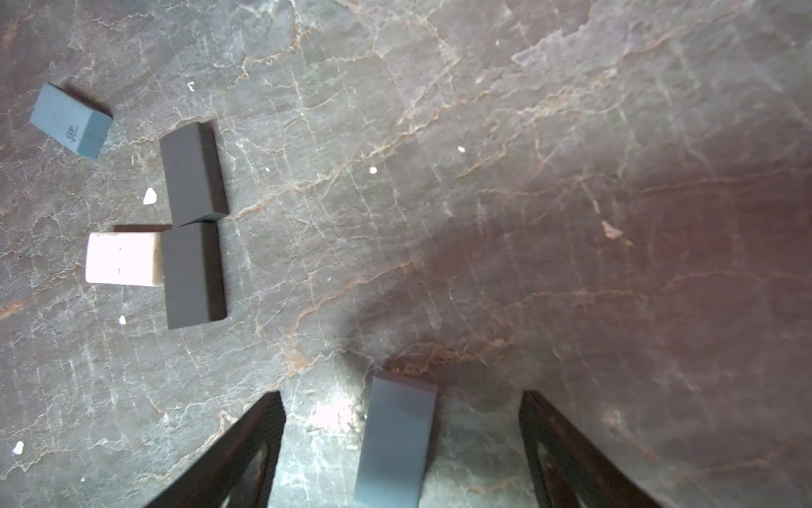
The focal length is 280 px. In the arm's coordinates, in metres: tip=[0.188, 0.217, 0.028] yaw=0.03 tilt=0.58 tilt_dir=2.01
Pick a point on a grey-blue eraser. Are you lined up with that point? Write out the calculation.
Grey-blue eraser: at (401, 397)
Spot straight below the gripper: (410, 396)
Gap right in the image ≈ -0.004 m
Gap up in the image ≈ 0.000 m
Image right, in the arm's axes = (cos(yaw), sin(yaw)) = (cos(0.03), sin(0.03)) = (1.000, 0.030)
Image up, in the arm's axes = (-sin(yaw), cos(yaw)) = (-0.030, 1.000)
Move = gap right · image right + gap up · image up = -0.004 · (1.000, 0.030) + 0.000 · (-0.030, 1.000) = (-0.004, 0.000) m
New position = tip + move = (0.188, 0.217) + (-0.004, 0.000) = (0.184, 0.217) m
Distance to move = √((-0.004)² + 0.000²) = 0.004 m
Lined up (within 0.02 m)? 0.004 < 0.02, so yes
